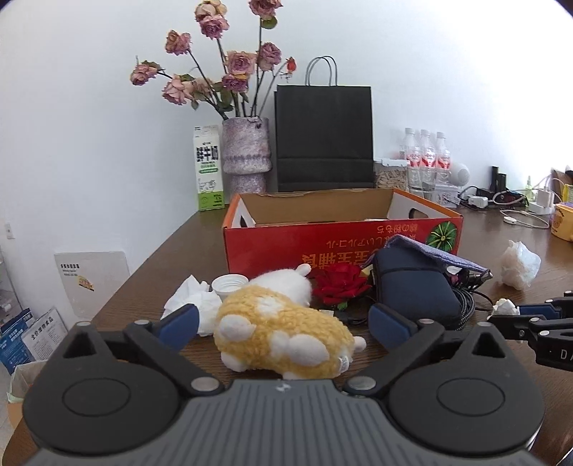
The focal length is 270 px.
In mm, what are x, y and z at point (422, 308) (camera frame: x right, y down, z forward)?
(108, 53, 185)

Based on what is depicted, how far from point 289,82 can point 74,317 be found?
1.383m

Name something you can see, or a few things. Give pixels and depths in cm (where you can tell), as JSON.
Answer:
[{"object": "cap", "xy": [229, 285]}, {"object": "red cardboard box", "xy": [340, 240], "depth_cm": 31.5}, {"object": "white tissue", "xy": [193, 301]}]

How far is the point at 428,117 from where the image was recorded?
28.88 inches

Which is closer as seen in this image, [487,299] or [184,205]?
[487,299]

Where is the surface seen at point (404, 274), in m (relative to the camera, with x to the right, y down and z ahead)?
(0.113, 0.032, 0.232)

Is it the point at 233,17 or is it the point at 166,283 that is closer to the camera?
the point at 166,283

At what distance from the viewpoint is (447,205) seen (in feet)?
2.259

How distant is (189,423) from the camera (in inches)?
1.70

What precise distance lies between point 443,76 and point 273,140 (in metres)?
0.651

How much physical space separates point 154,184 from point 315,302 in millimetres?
736

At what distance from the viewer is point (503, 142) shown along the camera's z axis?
2.455 ft

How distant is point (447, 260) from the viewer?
0.754 feet

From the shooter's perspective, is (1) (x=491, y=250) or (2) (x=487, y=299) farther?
(1) (x=491, y=250)

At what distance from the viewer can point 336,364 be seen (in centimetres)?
15.1

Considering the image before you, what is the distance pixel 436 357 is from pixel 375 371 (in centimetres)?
3.6

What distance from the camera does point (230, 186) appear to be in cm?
71.8

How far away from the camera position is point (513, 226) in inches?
20.06
